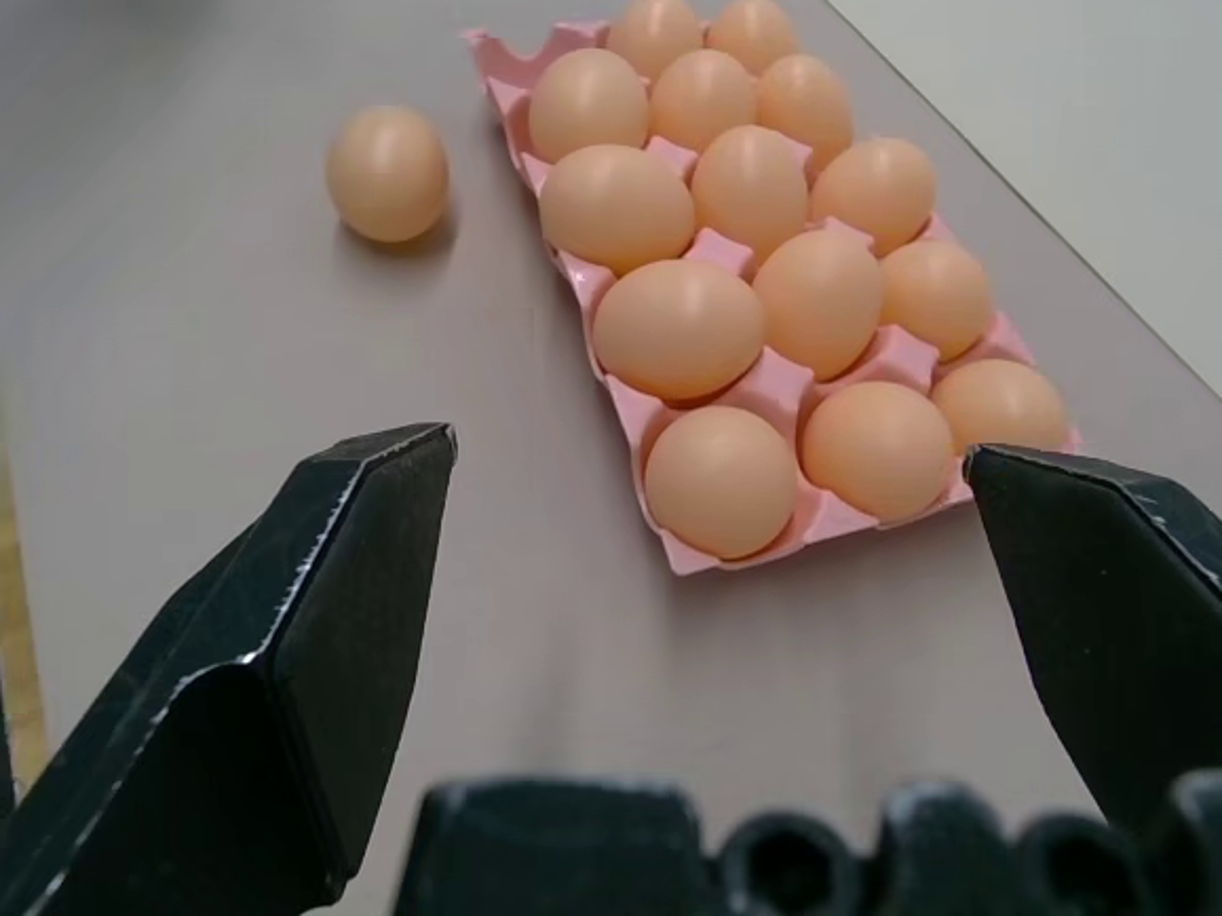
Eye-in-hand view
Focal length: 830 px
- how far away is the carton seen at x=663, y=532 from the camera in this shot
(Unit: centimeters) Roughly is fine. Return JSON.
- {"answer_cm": 20}
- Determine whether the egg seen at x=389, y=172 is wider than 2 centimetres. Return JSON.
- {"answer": true}
